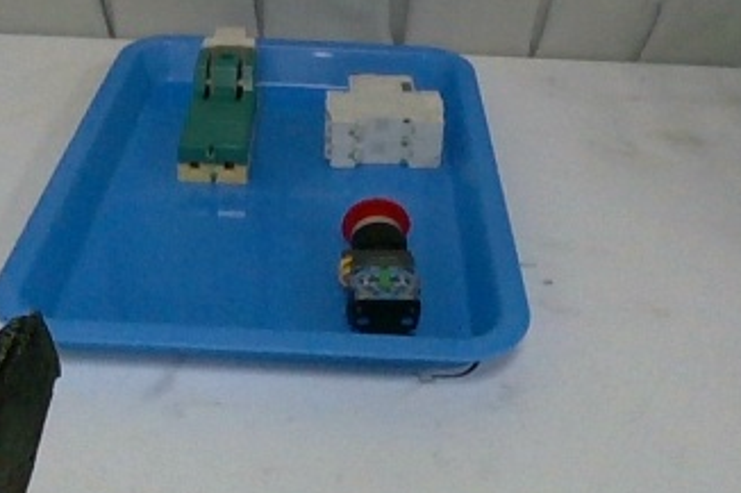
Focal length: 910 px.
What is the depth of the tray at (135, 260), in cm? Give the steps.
Physical size ~ 26.2 cm
Edge pixels: (47, 188), (505, 213)
Apparent size = sqrt((505 - 47)**2 + (213 - 188)**2) = 459 px
Depth = focal length * physical size / apparent size = 910 * 26.2 / 459 = 51.9 cm
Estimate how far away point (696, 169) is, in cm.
61.5
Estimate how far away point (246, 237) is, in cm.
53.3
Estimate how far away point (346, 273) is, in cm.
46.4
